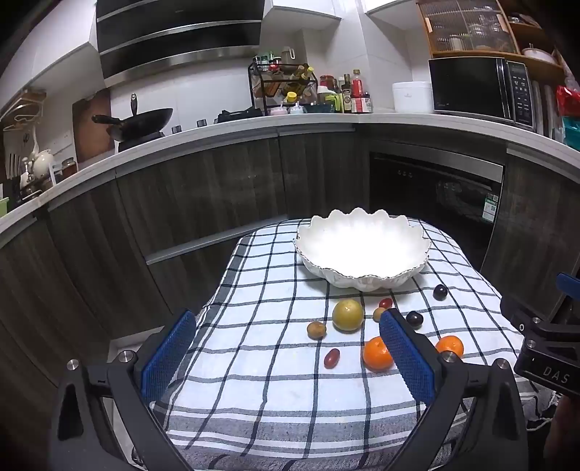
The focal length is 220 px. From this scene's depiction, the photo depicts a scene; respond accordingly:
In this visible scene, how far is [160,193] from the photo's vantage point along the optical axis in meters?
0.650

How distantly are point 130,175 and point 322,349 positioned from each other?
0.740 metres

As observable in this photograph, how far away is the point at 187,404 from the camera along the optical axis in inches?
8.52

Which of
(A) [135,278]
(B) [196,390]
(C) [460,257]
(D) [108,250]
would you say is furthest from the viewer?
(A) [135,278]

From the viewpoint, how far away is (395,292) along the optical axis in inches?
14.70

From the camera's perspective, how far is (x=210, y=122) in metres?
1.078

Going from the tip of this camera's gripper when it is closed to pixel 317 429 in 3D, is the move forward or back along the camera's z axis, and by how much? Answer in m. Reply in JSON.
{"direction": "forward", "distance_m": 0.056}

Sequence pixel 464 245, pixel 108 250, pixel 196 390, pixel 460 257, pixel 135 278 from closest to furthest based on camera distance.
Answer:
pixel 196 390 < pixel 460 257 < pixel 464 245 < pixel 108 250 < pixel 135 278

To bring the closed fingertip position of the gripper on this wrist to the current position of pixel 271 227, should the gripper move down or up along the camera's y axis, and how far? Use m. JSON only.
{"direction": "up", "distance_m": 0.091}

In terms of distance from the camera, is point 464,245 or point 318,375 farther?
point 464,245

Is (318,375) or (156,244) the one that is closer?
(318,375)

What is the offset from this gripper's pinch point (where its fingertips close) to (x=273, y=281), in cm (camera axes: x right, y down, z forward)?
(-2.9, 3.6, 31.4)

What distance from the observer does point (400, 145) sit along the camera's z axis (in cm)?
70.0

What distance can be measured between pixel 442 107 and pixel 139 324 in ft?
5.185

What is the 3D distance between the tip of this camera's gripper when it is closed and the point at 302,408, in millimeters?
179

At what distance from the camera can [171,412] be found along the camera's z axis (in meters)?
0.202

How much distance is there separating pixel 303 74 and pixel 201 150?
31.44 inches

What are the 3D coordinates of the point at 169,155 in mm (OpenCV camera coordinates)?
(-386, -298, 610)

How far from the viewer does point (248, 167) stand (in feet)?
2.454

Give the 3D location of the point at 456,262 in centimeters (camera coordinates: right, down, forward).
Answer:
(38.4, 3.6, 40.1)

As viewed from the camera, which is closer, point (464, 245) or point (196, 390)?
point (196, 390)

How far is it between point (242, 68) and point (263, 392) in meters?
1.456

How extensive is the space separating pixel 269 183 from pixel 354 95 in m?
0.630

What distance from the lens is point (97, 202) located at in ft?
1.793

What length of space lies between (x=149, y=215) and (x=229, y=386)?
2.124ft

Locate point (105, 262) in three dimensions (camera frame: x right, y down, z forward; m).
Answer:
(-0.689, 0.062, 0.636)

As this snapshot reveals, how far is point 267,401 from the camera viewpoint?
0.225m
